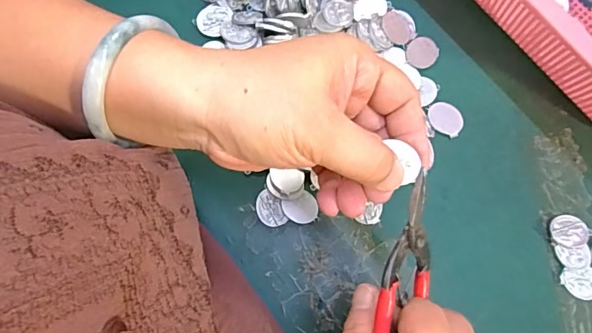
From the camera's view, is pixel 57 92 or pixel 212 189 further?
pixel 212 189

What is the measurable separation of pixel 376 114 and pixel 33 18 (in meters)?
0.169

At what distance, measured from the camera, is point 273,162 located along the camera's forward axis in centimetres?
19.9

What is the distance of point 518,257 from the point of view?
301 mm

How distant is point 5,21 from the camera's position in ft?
0.708

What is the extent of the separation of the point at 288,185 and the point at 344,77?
11.0cm

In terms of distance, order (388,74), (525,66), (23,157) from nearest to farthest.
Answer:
(23,157) → (388,74) → (525,66)

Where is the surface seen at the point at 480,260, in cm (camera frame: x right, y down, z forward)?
(12.0, 6.1, 30.0)

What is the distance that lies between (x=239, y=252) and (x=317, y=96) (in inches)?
5.67

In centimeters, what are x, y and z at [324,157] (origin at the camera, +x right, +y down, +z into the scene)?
(1.2, -0.4, 19.5)

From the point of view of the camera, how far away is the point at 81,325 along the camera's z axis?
15.3cm

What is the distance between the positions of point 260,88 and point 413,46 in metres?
0.175

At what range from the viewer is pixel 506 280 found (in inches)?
11.73

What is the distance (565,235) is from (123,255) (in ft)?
0.890

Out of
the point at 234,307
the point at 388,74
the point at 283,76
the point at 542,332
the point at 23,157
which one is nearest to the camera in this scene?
the point at 23,157

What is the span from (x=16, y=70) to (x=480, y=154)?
279 millimetres

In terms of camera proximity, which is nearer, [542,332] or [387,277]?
[387,277]

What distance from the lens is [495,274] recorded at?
0.298 metres

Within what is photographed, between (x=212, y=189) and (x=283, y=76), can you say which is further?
(x=212, y=189)

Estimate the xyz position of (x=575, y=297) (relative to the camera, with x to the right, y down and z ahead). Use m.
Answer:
(0.178, 0.084, 0.295)

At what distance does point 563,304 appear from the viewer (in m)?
0.296

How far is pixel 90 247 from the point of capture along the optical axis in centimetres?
16.4

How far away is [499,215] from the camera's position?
1.008 ft
